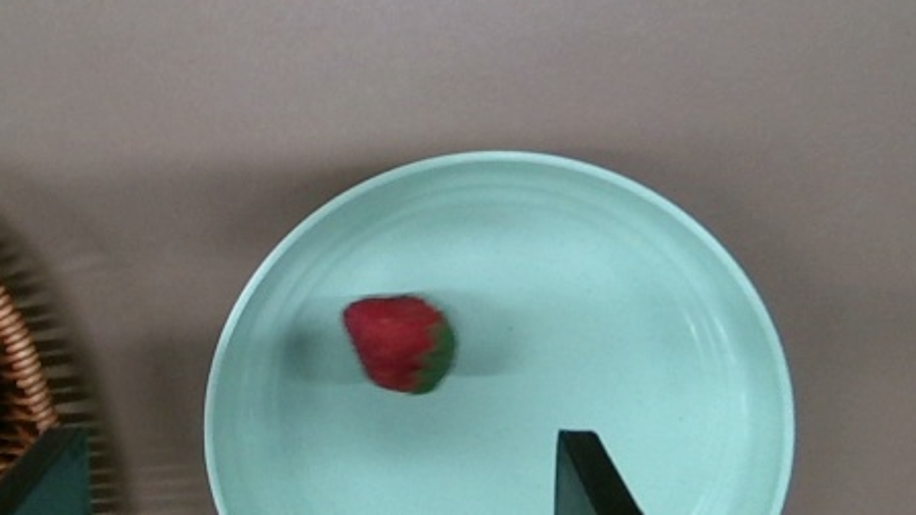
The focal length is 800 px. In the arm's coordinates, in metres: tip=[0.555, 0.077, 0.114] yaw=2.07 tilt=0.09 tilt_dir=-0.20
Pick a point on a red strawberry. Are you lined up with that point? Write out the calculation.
Red strawberry: pixel (401, 338)
Where the gripper would land: (364, 273)
Offset right in the image ~ 0.014 m
Offset up in the image ~ -0.013 m
Image right, in the arm's axes = (cos(yaw), sin(yaw)) = (cos(2.07), sin(2.07)) = (-0.479, 0.878)
Image up, in the arm's axes = (-sin(yaw), cos(yaw)) = (-0.878, -0.479)
Move = offset right * image right + offset up * image up = 0.014 * (-0.479, 0.878) + (-0.013) * (-0.878, -0.479) = (0.005, 0.019) m
New position = tip + move = (0.555, 0.077) + (0.005, 0.019) = (0.560, 0.096) m
Distance to move = sqrt(0.005**2 + 0.019**2) = 0.01965 m
Lined up (within 0.02 m)? 0.01965 < 0.02, so yes
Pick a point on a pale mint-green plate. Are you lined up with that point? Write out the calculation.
Pale mint-green plate: pixel (379, 507)
Where the gripper would land: (364, 273)
Offset right in the image ~ 0.004 m
Offset up in the image ~ -0.090 m
Image right, in the arm's axes = (cos(yaw), sin(yaw)) = (cos(2.07), sin(2.07)) = (-0.479, 0.878)
Image up, in the arm's axes = (-sin(yaw), cos(yaw)) = (-0.878, -0.479)
Move = offset right * image right + offset up * image up = 0.004 * (-0.479, 0.878) + (-0.090) * (-0.878, -0.479) = (0.077, 0.047) m
New position = tip + move = (0.555, 0.077) + (0.077, 0.047) = (0.632, 0.124) m
Distance to move = sqrt(0.077**2 + 0.047**2) = 0.090 m
Lined up (within 0.02 m)? 0.090 >= 0.02, so no
